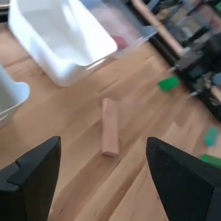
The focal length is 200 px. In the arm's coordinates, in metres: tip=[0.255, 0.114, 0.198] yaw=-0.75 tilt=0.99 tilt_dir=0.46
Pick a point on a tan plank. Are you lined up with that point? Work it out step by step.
Tan plank: pixel (110, 125)
Where the gripper would land if lowered vertically: (22, 199)
Gap right in the picture ≈ 0.143 m
Gap up in the picture ≈ 0.144 m
Picture right, in the arm's axes = (cos(yaw), sin(yaw)) = (cos(-0.75), sin(-0.75)) = (0.732, -0.682)
Picture up, in the arm's axes = (-sin(yaw), cos(yaw)) = (0.682, 0.732)
Move = gap right * picture right + gap up * picture up = 0.143 * (0.732, -0.682) + 0.144 * (0.682, 0.732) = (0.203, 0.008) m
Target = tip + move = (0.255, 0.114) + (0.203, 0.008) = (0.458, 0.122) m
Distance to move = sqrt(0.203^2 + 0.008^2) = 0.203 m
Lined up (within 0.02 m)? 0.203 >= 0.02, so no
